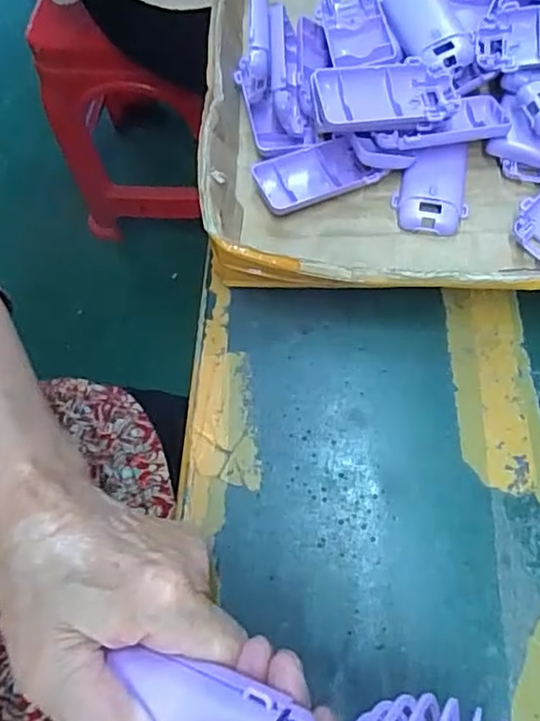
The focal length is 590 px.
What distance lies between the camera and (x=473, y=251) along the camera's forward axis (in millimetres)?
372

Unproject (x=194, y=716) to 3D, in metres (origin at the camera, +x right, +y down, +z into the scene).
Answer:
(-0.024, 0.121, 0.231)

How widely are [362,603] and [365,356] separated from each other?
0.13 metres

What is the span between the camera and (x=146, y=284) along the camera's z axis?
52.18 inches

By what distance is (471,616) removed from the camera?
31.2cm

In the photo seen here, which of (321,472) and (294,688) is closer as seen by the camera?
(294,688)

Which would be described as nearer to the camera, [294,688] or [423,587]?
[294,688]

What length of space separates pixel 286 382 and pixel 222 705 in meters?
0.17

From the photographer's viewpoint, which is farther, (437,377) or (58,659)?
(437,377)

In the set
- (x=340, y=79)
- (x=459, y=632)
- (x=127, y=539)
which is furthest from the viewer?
(x=340, y=79)

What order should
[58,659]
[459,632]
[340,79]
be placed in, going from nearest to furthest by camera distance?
[58,659] < [459,632] < [340,79]

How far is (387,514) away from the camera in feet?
1.09

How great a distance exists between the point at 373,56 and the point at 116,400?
335mm

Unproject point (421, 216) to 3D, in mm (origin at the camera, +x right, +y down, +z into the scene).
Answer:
(102, -96, 370)

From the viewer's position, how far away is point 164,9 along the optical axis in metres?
0.71

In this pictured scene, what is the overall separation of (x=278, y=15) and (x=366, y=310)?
0.22 m

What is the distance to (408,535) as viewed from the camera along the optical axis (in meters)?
0.33

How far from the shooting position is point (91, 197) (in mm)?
1215

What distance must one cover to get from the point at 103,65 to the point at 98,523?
859 mm

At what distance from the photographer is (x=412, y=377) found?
35.5 centimetres

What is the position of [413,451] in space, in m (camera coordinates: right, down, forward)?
(0.085, 0.050, 0.341)

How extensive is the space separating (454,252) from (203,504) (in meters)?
0.22

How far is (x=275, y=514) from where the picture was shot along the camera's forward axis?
338 millimetres
